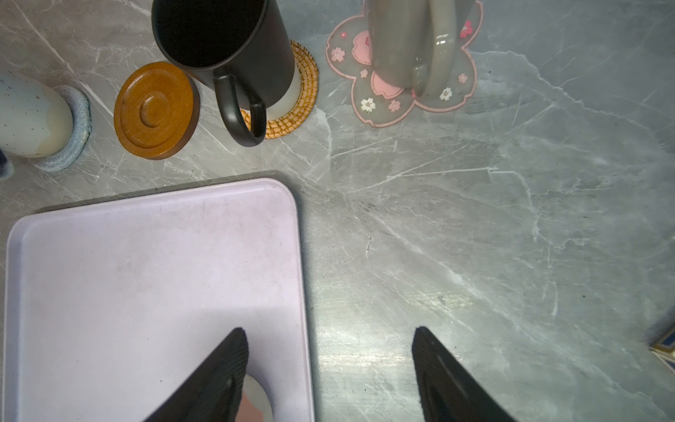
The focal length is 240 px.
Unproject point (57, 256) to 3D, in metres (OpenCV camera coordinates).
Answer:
(-0.340, 0.062, 0.296)

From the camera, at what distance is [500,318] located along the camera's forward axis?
0.680ft

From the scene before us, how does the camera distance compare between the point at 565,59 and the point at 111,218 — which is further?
the point at 111,218

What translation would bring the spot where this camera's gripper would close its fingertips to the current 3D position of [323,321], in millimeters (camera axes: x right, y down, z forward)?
(-5, 58, 140)

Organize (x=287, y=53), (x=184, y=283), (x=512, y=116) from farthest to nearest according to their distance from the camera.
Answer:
(x=184, y=283) > (x=512, y=116) > (x=287, y=53)

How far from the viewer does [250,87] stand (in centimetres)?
18.6

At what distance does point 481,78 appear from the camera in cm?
22.7

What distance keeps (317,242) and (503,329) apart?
18.1cm

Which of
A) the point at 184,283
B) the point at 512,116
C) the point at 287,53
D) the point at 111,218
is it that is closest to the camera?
the point at 287,53

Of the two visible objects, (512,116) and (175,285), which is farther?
(175,285)

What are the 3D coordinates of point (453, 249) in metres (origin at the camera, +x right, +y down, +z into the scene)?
(0.114, 0.039, 0.219)

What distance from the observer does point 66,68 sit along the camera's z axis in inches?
12.73

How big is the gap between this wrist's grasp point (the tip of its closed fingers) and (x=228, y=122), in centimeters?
14.8

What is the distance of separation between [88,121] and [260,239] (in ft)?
0.921

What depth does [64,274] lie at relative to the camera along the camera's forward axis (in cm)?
29.2

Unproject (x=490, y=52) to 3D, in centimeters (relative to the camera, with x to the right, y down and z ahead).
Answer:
(15.4, -13.6, 22.7)

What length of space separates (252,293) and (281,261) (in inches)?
1.75

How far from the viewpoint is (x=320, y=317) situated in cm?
23.5

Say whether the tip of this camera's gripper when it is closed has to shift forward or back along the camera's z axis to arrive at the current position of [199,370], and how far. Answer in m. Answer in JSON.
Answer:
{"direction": "back", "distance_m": 0.023}

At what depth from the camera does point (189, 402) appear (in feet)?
0.199

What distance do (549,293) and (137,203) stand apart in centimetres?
42.5

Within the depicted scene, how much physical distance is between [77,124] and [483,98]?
479 millimetres

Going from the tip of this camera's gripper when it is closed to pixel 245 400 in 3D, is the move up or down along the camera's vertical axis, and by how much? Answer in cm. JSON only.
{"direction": "down", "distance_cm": 10.6}

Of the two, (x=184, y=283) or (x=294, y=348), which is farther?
(x=184, y=283)

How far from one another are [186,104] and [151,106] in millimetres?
54

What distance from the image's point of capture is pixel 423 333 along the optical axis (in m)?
0.087

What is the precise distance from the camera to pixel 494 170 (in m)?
0.218
